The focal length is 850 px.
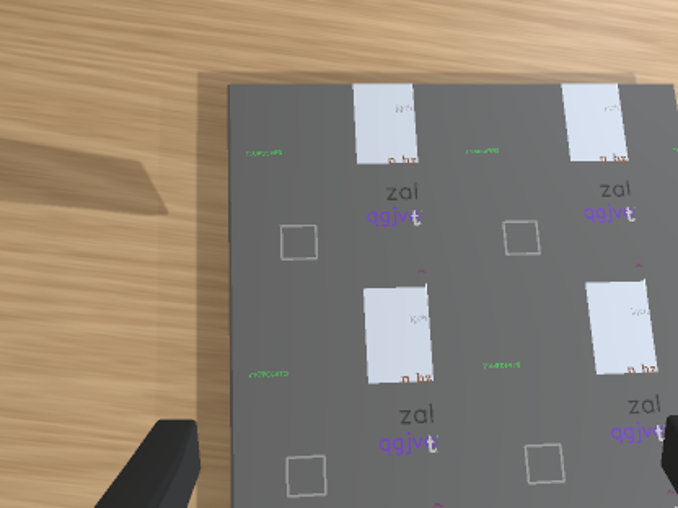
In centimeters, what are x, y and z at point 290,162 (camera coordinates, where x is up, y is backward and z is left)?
(3.2, -29.4, 1.6)

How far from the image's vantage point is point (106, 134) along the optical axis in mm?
305

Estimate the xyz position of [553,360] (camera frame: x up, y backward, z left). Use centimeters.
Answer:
(-3.6, -27.8, -7.2)

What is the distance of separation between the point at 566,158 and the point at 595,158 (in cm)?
1.1

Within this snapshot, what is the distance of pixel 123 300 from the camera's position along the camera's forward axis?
0.288 m

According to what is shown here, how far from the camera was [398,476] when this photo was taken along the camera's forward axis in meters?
0.265

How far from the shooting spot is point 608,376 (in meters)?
0.278

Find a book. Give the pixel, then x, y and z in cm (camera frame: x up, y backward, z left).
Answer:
(468, 383), at (-4.3, -27.5, -4.3)

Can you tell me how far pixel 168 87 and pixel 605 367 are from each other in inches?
7.21

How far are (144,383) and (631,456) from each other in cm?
16.2

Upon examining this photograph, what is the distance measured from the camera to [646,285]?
0.288 metres

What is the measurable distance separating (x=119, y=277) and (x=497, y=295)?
128mm

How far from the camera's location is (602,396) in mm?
276

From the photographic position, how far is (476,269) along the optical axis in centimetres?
28.6

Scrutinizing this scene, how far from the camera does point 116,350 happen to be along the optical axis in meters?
0.283
